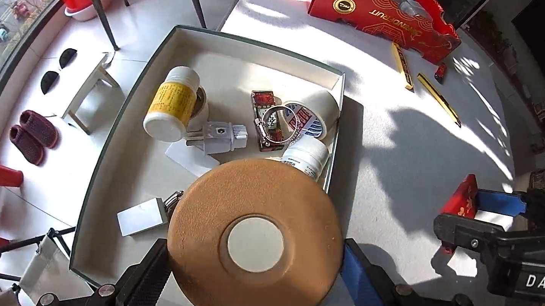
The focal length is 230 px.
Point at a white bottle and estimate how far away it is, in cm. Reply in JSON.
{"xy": [306, 154], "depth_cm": 19.6}
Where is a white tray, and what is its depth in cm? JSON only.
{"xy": [132, 172], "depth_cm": 21.0}
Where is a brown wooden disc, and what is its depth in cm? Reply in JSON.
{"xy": [268, 189], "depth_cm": 10.3}
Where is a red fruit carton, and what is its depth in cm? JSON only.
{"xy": [335, 0], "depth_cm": 25.5}
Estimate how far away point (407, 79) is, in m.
0.285
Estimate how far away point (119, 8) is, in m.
0.891
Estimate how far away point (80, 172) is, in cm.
70.2
